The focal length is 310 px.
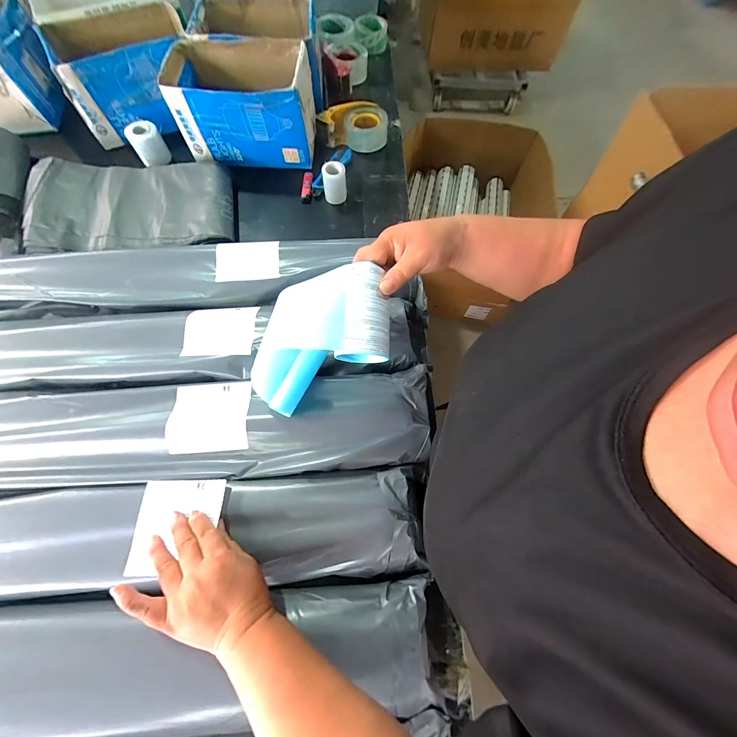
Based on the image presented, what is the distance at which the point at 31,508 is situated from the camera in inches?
15.10

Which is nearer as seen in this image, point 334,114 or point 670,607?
point 670,607

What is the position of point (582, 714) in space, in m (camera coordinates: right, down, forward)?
(0.091, 0.148, 0.134)

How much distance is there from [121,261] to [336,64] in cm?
80.8

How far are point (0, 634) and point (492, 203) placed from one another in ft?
7.161

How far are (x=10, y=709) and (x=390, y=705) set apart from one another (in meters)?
0.382

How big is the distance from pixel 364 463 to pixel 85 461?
351mm

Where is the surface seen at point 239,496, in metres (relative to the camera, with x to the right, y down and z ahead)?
(-0.158, 0.158, 0.385)

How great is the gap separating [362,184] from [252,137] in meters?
0.260

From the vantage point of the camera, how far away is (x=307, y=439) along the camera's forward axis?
414mm

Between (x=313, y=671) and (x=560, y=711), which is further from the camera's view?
(x=313, y=671)

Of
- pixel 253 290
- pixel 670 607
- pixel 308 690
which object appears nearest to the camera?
pixel 670 607

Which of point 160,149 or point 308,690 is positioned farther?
point 160,149

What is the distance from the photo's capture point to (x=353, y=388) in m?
0.438

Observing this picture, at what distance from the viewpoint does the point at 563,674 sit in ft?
0.476

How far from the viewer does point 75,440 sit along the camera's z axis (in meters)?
0.400

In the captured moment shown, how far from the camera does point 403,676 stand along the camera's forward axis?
1.114ft

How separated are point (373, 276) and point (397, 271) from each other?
2.7 cm

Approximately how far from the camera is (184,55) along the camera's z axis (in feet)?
2.302

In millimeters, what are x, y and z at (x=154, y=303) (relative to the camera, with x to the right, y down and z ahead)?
(-343, -104, 502)

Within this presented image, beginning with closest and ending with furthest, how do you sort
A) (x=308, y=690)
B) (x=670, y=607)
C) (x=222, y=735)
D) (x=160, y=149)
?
(x=670, y=607) < (x=308, y=690) < (x=222, y=735) < (x=160, y=149)

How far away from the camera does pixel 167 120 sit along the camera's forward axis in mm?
770

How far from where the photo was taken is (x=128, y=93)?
715 millimetres
